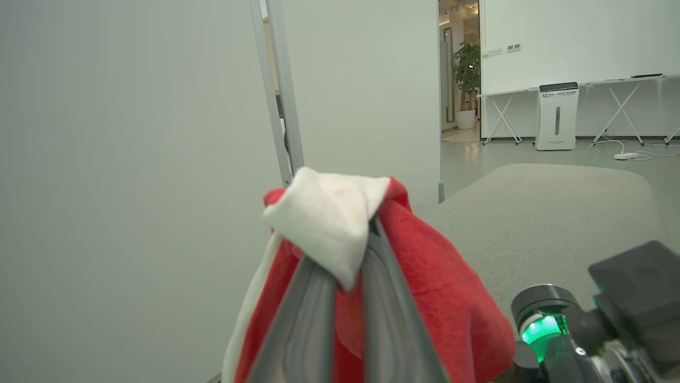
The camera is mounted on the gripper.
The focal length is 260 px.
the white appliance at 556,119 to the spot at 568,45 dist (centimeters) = 82
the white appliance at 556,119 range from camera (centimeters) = 277
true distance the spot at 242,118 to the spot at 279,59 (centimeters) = 20
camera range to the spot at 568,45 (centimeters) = 272
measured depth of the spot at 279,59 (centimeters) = 69
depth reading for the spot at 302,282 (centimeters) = 6
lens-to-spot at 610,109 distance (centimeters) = 269
